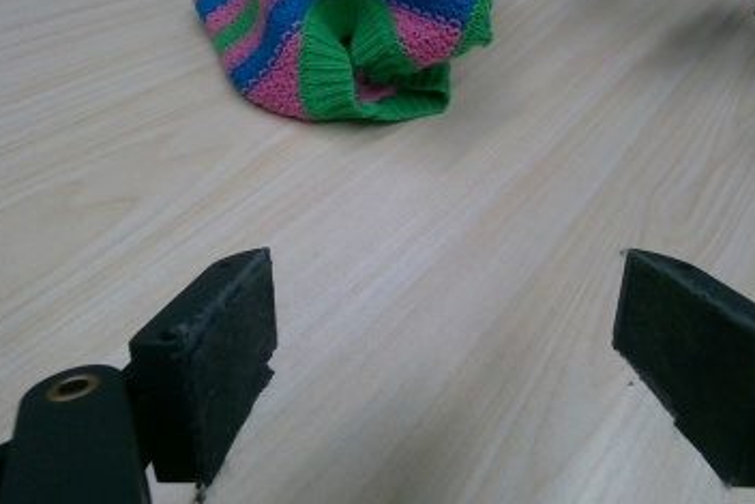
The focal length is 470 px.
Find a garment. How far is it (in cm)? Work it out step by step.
Pixel: (348, 48)
Edge pixels: (217, 55), (462, 55)
Size in the image = 462 - 217 = 245 px
Real size ≈ 11.5 cm
Depth = focal length · real size / size in the image = 470 · 11.5 / 245 = 22.1 cm
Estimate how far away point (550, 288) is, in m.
0.172
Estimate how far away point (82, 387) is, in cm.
6.1
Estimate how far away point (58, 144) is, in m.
0.184
